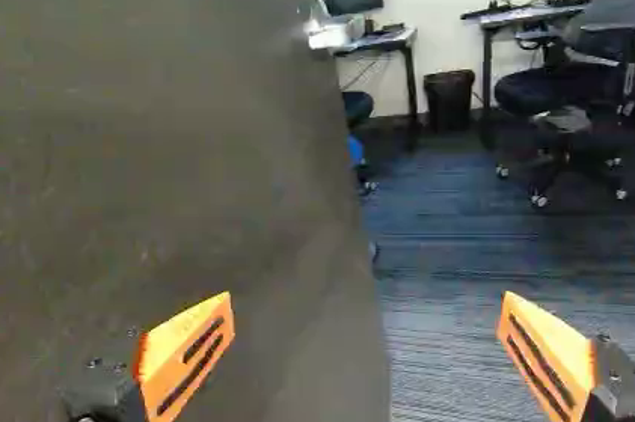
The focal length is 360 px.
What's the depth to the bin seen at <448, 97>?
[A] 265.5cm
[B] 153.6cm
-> A
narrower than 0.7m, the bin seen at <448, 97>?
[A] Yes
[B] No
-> A
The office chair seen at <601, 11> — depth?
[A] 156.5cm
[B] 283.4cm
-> A
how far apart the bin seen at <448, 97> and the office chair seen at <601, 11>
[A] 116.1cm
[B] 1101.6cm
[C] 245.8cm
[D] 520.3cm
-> A
